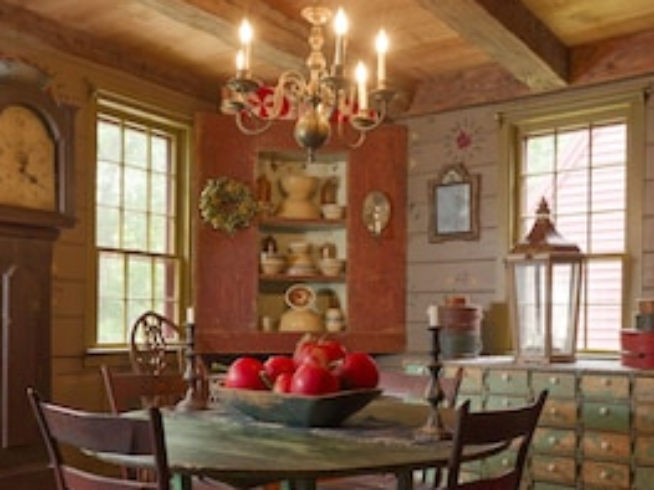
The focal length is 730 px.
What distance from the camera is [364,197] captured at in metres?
4.72

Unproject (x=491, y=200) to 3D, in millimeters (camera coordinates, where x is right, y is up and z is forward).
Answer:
(1025, 263, 4653)

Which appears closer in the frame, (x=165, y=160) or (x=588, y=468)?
(x=588, y=468)

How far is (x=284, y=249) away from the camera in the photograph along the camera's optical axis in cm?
495

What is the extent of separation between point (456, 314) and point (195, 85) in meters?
2.20

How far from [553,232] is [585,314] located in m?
0.71

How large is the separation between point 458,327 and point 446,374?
48 centimetres

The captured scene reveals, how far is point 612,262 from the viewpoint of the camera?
4274 millimetres

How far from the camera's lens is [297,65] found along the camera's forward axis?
407 cm

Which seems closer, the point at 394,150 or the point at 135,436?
the point at 135,436

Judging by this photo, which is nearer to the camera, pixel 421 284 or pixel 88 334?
pixel 88 334

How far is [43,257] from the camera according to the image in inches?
143

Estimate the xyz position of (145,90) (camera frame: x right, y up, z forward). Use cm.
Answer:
(-109, 91, 448)

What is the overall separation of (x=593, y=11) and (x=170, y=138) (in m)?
2.56

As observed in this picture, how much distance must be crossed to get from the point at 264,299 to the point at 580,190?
2.09 metres

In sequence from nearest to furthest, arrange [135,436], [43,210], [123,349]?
[135,436] < [43,210] < [123,349]

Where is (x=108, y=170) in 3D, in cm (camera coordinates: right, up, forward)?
(-129, 42, 433)

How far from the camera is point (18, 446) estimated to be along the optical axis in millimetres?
3405

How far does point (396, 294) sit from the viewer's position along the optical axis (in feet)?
15.5

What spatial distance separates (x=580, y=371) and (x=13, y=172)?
2.96m

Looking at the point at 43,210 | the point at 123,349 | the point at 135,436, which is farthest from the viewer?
the point at 123,349

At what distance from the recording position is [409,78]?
16.1 ft

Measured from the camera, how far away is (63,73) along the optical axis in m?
4.07
